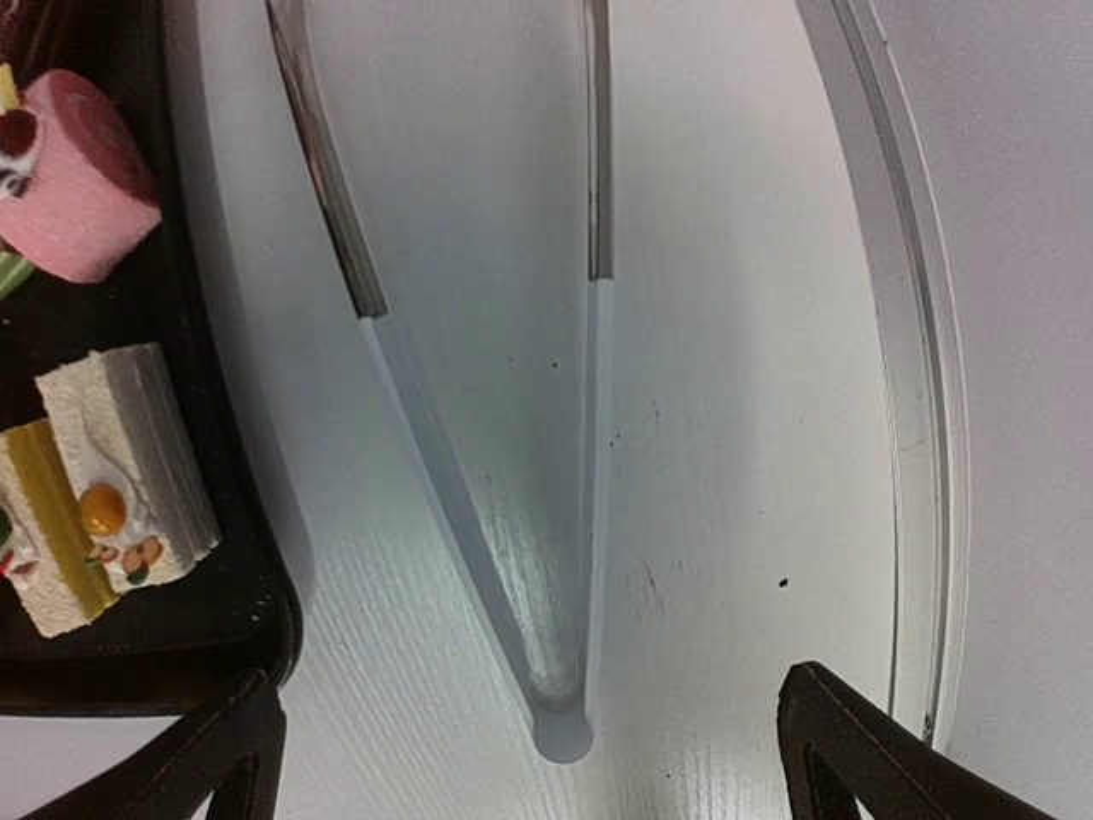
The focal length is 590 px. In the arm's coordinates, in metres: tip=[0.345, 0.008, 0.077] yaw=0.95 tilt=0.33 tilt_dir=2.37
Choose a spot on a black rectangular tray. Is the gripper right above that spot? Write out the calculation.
Black rectangular tray: pixel (176, 639)
Spot straight below the gripper: (517, 549)
Error right in the image ≈ -0.123 m
Error up in the image ≈ -0.036 m
Image right, in the arm's axes = (cos(yaw), sin(yaw)) = (cos(0.95), sin(0.95)) = (0.582, 0.813)
Image up, in the arm's axes = (-sin(yaw), cos(yaw)) = (-0.813, 0.582)
Move = error right × image right + error up × image up = -0.123 × (0.582, 0.813) + (-0.036) × (-0.813, 0.582) = (-0.042, -0.121) m
New position = tip + move = (0.345, 0.008) + (-0.042, -0.121) = (0.303, -0.113) m
Length of the move = √((-0.042)² + (-0.121)²) = 0.128 m
Lined up (within 0.02 m)? 0.128 ≥ 0.02, so no
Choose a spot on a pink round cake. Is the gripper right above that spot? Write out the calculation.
Pink round cake: pixel (86, 209)
Spot straight below the gripper: (517, 549)
Error right in the image ≈ -0.112 m
Error up in the image ≈ 0.103 m
Image right, in the arm's axes = (cos(yaw), sin(yaw)) = (cos(0.95), sin(0.95)) = (0.582, 0.813)
Image up, in the arm's axes = (-sin(yaw), cos(yaw)) = (-0.813, 0.582)
Move = error right × image right + error up × image up = -0.112 × (0.582, 0.813) + 0.103 × (-0.813, 0.582) = (-0.149, -0.031) m
New position = tip + move = (0.345, 0.008) + (-0.149, -0.031) = (0.196, -0.023) m
Length of the move = √((-0.149)² + (-0.031)²) = 0.152 m
Lined up (within 0.02 m)? 0.152 ≥ 0.02, so no
